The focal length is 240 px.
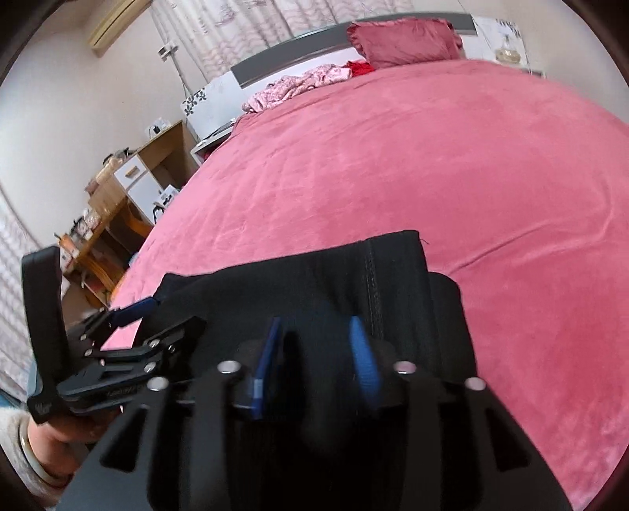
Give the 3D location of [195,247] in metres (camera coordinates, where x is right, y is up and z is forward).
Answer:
(-0.181, 0.023, 0.339)

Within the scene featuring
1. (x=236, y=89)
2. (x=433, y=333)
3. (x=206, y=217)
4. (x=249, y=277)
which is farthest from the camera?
(x=236, y=89)

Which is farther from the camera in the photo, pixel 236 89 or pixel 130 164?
pixel 236 89

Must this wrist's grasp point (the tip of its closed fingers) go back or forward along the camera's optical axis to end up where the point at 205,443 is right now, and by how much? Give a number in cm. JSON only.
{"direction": "back", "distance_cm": 8.8}

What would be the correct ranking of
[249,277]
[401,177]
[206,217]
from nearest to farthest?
[249,277] < [401,177] < [206,217]

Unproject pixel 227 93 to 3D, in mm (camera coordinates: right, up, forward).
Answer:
(-630, 1234, 1361)

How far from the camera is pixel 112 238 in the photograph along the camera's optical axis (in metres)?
1.244

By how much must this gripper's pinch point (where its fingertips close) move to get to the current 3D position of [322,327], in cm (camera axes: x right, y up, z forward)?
(0.4, -0.2, 1.3)

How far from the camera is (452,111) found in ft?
1.101

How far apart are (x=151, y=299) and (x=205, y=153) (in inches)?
69.49

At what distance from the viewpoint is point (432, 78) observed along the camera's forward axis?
0.568 metres

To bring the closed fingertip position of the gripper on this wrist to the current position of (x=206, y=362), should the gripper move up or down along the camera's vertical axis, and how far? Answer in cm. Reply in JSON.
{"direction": "down", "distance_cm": 3.7}

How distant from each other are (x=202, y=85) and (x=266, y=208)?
1.876m

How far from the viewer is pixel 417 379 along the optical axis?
0.217 ft

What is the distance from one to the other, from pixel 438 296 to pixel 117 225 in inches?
69.60

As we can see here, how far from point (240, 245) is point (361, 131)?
0.967ft

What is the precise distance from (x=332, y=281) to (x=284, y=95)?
53.79 inches

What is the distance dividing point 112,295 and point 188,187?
2.503ft

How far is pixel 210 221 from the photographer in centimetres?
37.5

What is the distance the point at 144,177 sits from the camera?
1254 mm

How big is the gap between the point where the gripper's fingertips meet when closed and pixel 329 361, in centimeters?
2.1

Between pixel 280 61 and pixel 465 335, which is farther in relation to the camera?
pixel 280 61

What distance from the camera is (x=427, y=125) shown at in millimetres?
322

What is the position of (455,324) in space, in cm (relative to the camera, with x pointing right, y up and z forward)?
(8.2, -3.6, 12.0)

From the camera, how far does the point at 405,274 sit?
139mm

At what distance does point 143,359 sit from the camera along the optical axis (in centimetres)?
11.9

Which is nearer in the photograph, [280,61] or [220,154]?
[220,154]
